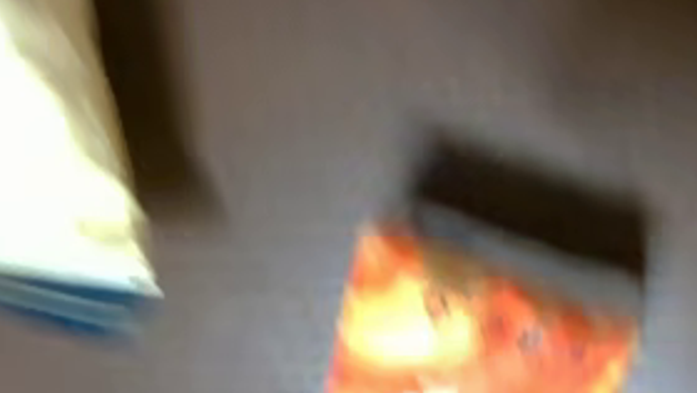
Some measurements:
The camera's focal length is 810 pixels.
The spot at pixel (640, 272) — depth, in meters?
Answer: 0.15m
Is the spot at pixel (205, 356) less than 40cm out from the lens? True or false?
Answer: true
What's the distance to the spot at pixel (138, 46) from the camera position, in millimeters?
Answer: 179mm
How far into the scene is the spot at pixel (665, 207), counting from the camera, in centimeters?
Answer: 15cm
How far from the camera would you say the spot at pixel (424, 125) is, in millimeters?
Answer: 163mm
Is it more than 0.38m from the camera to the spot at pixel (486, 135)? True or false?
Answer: false
